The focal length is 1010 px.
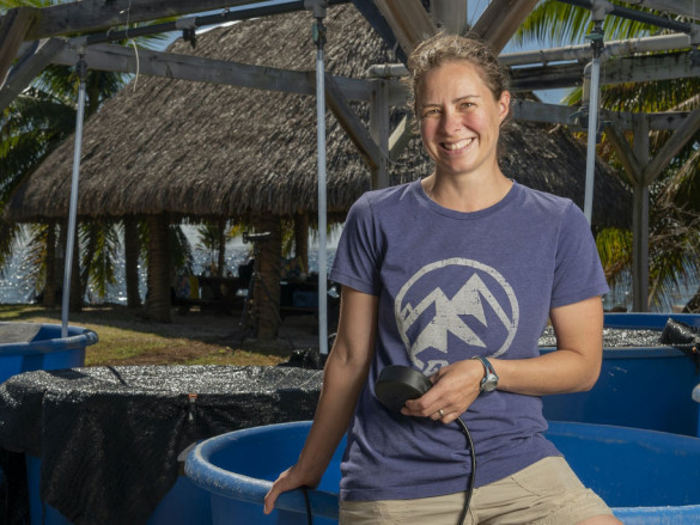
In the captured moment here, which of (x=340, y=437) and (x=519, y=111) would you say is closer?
(x=340, y=437)

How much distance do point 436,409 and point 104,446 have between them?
178cm

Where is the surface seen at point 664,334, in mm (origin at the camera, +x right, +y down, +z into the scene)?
(1410, 322, 4549)

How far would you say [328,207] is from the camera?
1066cm

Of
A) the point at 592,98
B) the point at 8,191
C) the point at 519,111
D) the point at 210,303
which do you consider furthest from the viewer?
the point at 8,191

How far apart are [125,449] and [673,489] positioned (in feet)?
5.22

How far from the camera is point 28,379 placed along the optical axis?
354cm

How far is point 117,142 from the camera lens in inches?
524

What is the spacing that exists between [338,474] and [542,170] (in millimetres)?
8869

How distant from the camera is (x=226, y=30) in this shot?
14557 millimetres

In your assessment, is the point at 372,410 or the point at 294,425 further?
the point at 294,425

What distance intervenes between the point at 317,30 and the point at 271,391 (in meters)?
1.89

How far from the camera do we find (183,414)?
3.01 m

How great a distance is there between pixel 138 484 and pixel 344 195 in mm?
7494

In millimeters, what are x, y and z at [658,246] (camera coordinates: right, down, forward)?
(4276, -215, 14062)

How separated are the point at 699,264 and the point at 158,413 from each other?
10.3 m

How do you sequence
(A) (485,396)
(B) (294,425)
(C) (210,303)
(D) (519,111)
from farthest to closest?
(C) (210,303) → (D) (519,111) → (B) (294,425) → (A) (485,396)

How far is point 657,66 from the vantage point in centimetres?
784

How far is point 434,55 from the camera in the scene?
1742 mm

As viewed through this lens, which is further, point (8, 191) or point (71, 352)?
point (8, 191)

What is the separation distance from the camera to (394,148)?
7759 mm

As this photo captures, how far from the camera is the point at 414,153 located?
34.4ft

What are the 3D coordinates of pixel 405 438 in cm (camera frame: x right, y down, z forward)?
(9, 29, 168)
